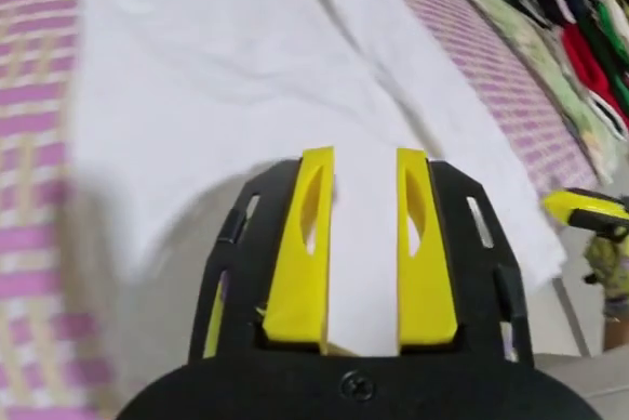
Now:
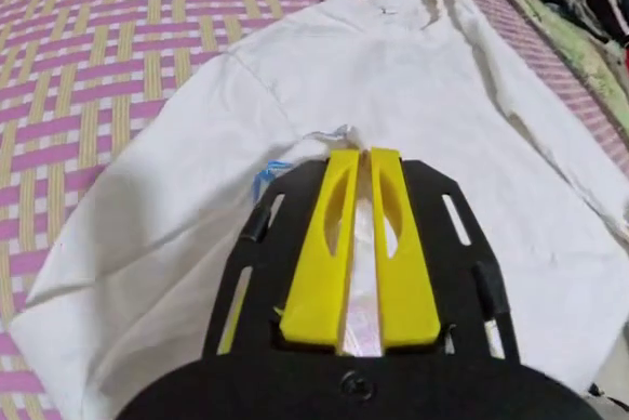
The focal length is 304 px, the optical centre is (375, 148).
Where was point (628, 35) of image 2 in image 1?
[571, 22]
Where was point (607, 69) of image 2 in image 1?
[541, 43]
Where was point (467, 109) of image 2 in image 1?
[368, 19]
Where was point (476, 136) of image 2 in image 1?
[370, 35]
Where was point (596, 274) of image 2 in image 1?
[499, 179]
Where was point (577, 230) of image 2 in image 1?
[477, 134]
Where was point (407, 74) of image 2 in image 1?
out of view
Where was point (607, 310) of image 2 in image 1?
[516, 219]
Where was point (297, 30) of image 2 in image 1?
out of view
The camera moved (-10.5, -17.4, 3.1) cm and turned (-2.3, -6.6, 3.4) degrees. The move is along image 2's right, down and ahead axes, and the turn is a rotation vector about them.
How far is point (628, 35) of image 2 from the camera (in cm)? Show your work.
In image 1: (571, 22)
Lens distortion: too large to triangulate
Depth by eye: about 97.1 cm
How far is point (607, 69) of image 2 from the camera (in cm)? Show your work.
In image 1: (541, 43)
Lens distortion: too large to triangulate
Depth by eye: about 79.2 cm
